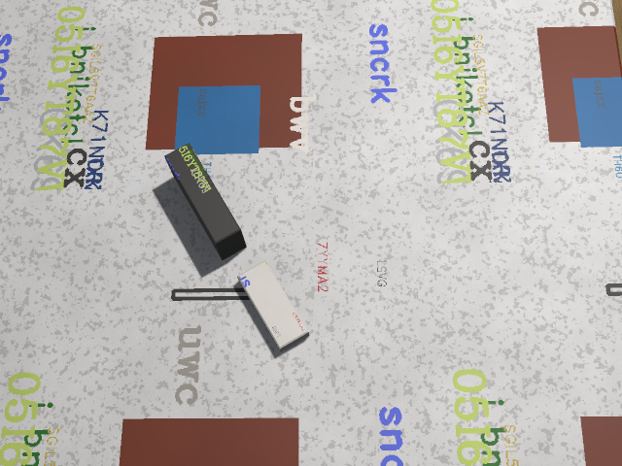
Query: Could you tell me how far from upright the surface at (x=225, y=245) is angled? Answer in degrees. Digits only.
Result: 0
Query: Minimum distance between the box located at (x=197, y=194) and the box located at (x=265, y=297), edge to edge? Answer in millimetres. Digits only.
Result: 16
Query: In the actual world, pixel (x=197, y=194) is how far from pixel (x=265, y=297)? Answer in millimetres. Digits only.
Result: 71
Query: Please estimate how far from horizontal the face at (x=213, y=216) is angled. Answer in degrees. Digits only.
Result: 0
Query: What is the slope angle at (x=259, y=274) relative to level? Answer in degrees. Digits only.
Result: 0
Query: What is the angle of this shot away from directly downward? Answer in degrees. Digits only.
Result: 22
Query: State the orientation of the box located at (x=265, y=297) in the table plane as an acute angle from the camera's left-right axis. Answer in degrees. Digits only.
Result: 60
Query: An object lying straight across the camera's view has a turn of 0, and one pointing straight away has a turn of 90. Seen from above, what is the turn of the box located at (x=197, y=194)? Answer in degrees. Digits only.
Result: 60
